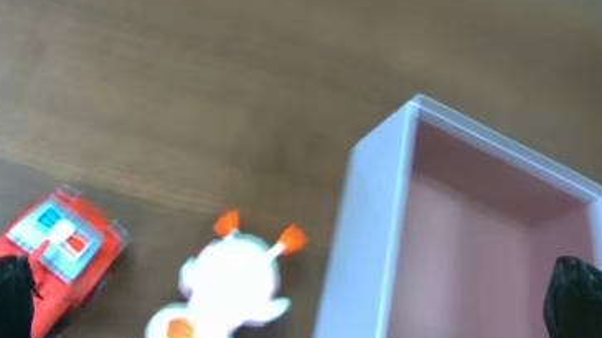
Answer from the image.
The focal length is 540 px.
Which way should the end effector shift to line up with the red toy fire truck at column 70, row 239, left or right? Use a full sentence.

Measured against the claw, the red toy fire truck at column 70, row 239 lies left.

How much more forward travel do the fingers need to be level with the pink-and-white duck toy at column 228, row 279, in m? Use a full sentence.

Looking down the gripper's axis, the fingertips are behind the pink-and-white duck toy at column 228, row 279 by 0.168 m.

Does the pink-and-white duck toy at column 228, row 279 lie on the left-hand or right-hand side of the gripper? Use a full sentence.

The side of the gripper that the pink-and-white duck toy at column 228, row 279 is on is the left.

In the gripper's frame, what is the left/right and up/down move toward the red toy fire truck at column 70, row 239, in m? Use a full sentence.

The in-plane displacement from the gripper axis to the red toy fire truck at column 70, row 239 amounts to 0.113 m to the left and 0.114 m down.

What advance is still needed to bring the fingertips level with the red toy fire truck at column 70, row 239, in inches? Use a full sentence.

The forward distance from the fingertips along the approach axis to the red toy fire truck at column 70, row 239 is 5.5 in.

